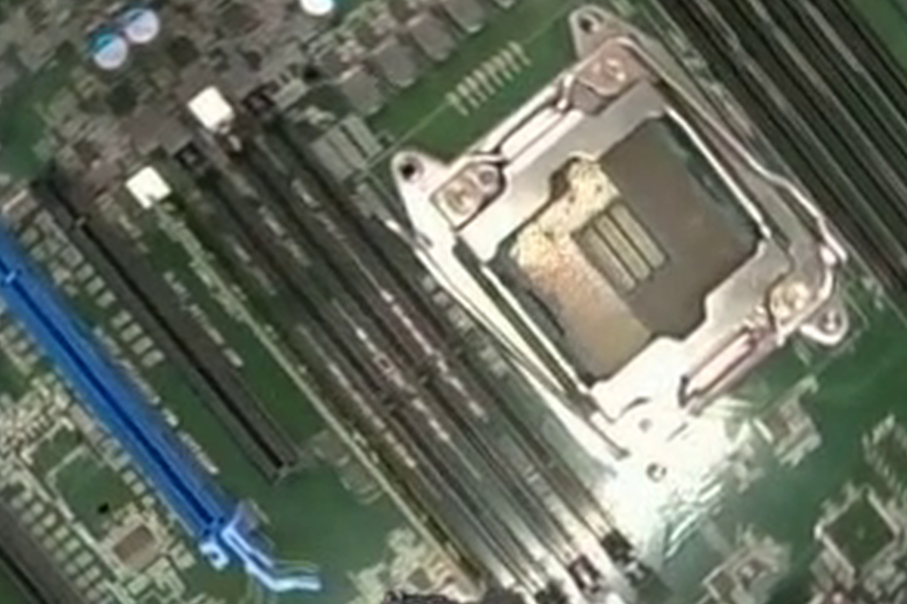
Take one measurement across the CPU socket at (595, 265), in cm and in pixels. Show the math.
Physical size: about 7.6 cm
Opposite edges: (511, 348), (735, 129)
Size in pixels = sqrt((735 - 511)^2 + (348 - 129)^2) = 313 px
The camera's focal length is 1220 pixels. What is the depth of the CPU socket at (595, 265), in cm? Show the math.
Distance = focal length * physical size / size in pixels = 1220 * 7.6 / 313 = 29.6 cm
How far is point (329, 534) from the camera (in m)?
0.29
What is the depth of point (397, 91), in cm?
29.4
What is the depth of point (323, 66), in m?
0.29
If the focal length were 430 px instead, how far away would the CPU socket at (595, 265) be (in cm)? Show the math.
Distance = focal length * physical size / size in pixels = 430 * 7.6 / 313 = 10.4 cm
